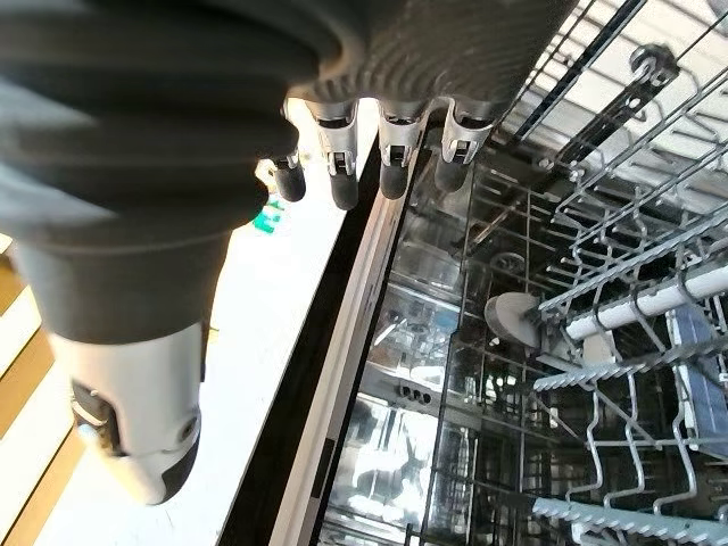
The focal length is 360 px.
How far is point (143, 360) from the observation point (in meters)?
0.062

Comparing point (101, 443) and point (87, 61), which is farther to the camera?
point (101, 443)

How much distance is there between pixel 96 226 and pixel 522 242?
1.412ft

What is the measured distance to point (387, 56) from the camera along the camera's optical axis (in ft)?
0.222

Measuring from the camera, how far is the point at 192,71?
45 millimetres

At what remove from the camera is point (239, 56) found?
0.048 metres

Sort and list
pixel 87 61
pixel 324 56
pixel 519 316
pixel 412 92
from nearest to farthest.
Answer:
pixel 87 61 → pixel 324 56 → pixel 412 92 → pixel 519 316

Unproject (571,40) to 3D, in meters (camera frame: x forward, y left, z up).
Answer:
(0.334, -0.209, 0.238)

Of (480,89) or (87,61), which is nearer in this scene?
(87,61)

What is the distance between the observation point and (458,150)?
135 mm

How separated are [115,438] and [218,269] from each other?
0.124ft

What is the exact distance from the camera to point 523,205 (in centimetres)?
43.9

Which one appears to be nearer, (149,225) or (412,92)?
(149,225)

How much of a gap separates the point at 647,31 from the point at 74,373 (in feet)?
1.567

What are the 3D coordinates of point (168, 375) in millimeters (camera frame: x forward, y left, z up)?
(66, 33, -15)

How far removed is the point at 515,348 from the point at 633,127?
0.277 metres

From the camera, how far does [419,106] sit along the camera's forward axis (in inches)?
4.73

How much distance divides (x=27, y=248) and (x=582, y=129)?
0.508 meters

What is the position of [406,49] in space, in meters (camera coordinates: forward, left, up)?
(0.067, -0.011, 0.045)

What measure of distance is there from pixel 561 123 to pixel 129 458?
0.494 metres

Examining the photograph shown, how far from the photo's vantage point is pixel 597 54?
0.334 m

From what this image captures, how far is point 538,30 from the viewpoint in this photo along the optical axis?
0.066m

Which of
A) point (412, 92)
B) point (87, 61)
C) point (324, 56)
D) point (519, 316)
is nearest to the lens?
point (87, 61)
